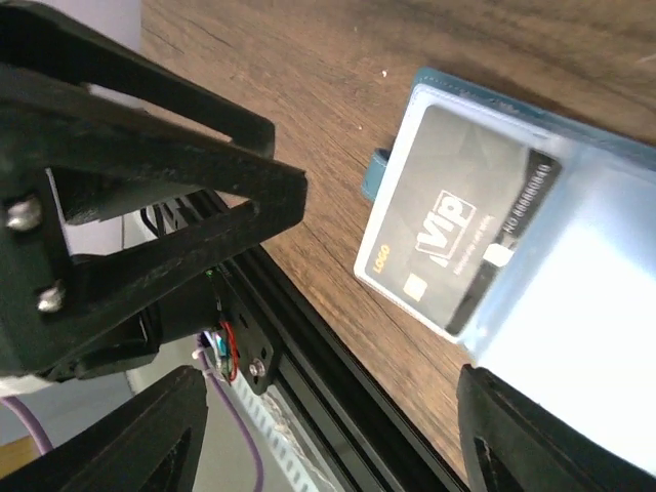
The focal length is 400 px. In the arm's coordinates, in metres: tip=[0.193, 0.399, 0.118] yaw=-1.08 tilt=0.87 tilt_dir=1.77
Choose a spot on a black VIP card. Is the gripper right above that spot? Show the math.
Black VIP card: pixel (461, 185)
Going straight down, the gripper lands at: (507, 303)
Offset right in the picture ≈ -0.020 m
Offset up in the picture ≈ 0.043 m
Picture right, in the arm's axes = (cos(yaw), sin(yaw)) = (cos(-1.08), sin(-1.08)) = (0.471, -0.882)
Picture up, in the arm's axes = (-sin(yaw), cos(yaw)) = (0.882, 0.471)
Move = offset right * picture right + offset up * picture up = -0.020 * (0.471, -0.882) + 0.043 * (0.882, 0.471) = (0.029, 0.038) m
New position = tip + move = (0.193, 0.399) + (0.029, 0.038) = (0.222, 0.437) m
Distance to move = sqrt(0.029^2 + 0.038^2) = 0.048 m
Lined up (within 0.02 m)? 0.048 >= 0.02, so no
